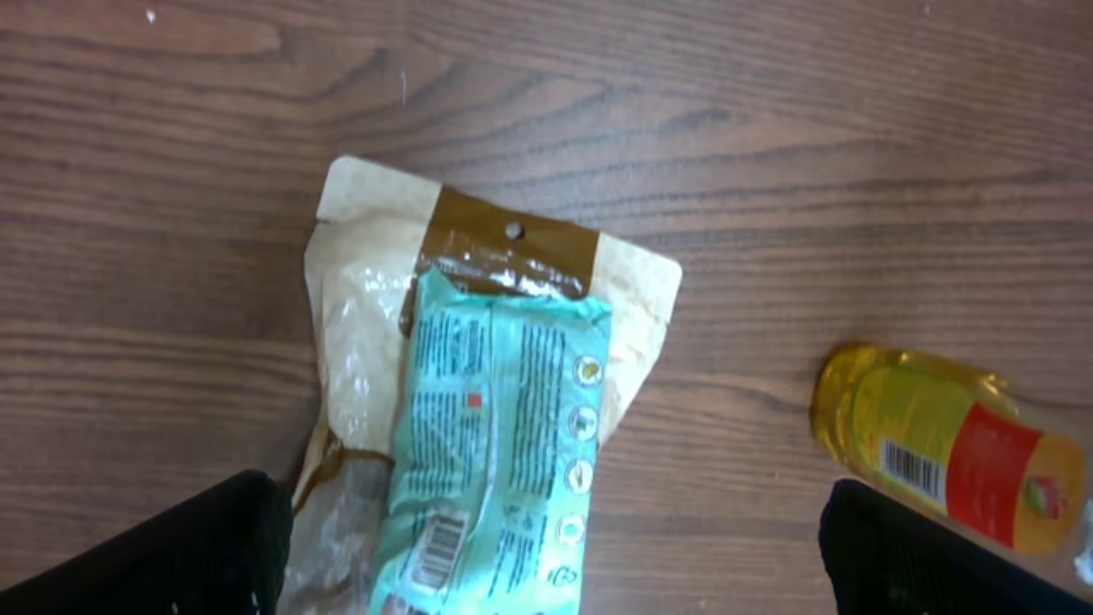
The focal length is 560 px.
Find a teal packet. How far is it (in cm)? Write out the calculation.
Position in the image: (480, 554)
Edges: (396, 441), (594, 464)
Size in pixels = √((594 - 396)² + (464 - 441)²) = 199 px
Physical size ≈ 7.3 cm
Distance from the camera = focal length × physical size / size in pixels = 560 × 7.3 / 199 = 20.5 cm
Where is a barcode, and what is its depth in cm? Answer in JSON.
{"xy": [916, 472], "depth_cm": 22.4}
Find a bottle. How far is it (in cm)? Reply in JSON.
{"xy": [953, 445], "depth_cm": 21.2}
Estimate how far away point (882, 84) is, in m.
0.255
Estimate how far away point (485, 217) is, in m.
0.226
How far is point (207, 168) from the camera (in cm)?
21.3
